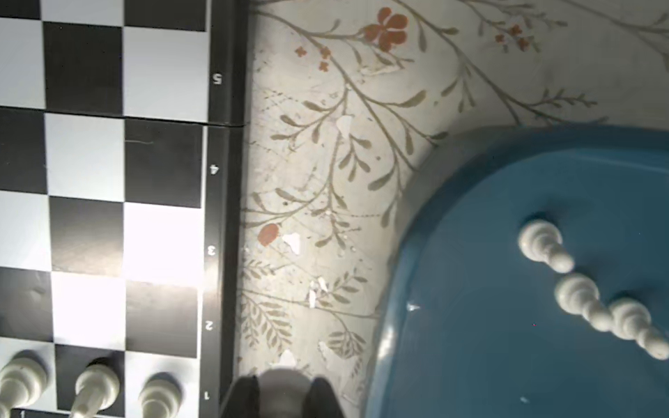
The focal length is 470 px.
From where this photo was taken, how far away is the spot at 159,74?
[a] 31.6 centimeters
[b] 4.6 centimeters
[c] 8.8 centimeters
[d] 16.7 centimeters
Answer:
d
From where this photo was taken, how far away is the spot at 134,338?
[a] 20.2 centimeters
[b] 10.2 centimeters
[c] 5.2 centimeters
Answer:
a
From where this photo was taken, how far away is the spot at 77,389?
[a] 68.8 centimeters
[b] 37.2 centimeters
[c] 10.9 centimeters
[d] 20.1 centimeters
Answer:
d
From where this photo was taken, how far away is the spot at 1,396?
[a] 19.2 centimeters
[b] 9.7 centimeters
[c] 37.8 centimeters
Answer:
a
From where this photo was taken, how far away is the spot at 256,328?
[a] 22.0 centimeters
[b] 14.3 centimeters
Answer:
a
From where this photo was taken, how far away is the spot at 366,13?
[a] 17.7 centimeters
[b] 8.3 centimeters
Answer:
a
